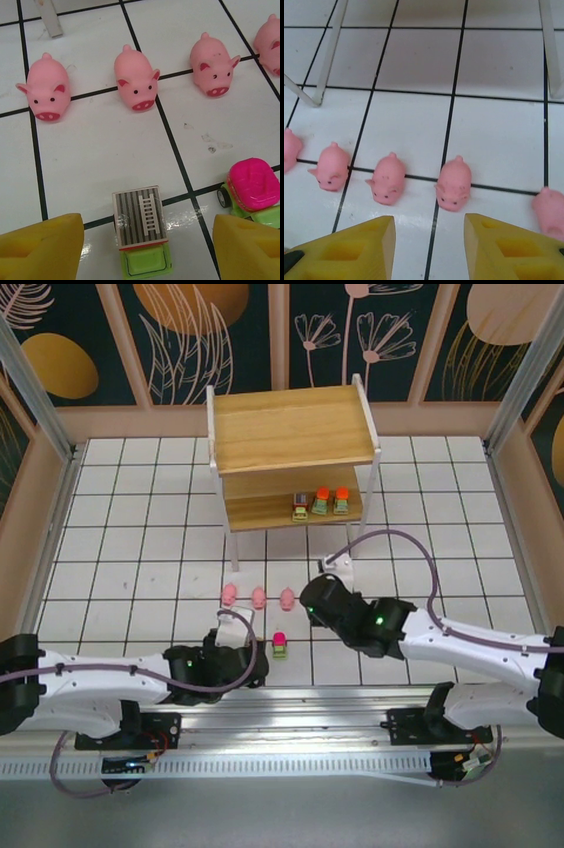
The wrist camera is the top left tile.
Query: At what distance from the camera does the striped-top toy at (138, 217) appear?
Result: 0.119 m.
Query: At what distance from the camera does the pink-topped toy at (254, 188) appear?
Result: 0.129 m.
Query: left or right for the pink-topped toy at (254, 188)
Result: Right.
